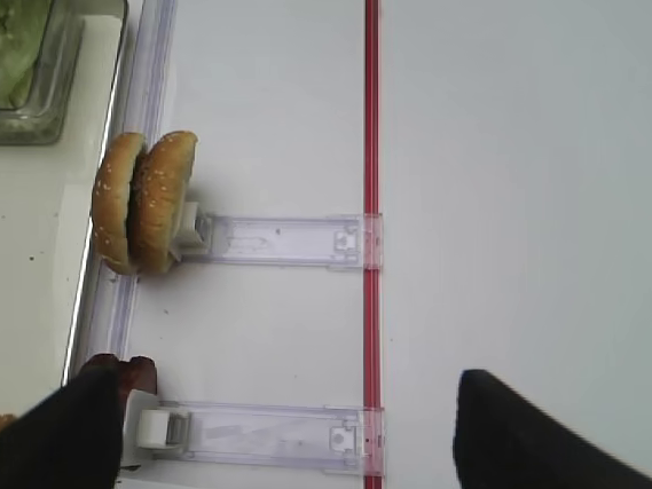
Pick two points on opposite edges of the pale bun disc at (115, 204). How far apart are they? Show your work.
Real size ≈ 7.5 cm
Opposite edges: (111, 268), (121, 135)
Apparent size = √((121 − 111)² + (268 − 135)²) = 133 px
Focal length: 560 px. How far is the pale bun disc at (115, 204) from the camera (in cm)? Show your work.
Distance = focal length × real size ÷ apparent size = 560 × 7.5 ÷ 133 = 31.6 cm
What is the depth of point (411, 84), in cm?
41.3
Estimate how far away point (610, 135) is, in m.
0.388
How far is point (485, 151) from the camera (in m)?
0.391
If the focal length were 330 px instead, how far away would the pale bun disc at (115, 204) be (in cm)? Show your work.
Distance = focal length × real size ÷ apparent size = 330 × 7.5 ÷ 133 = 18.6 cm
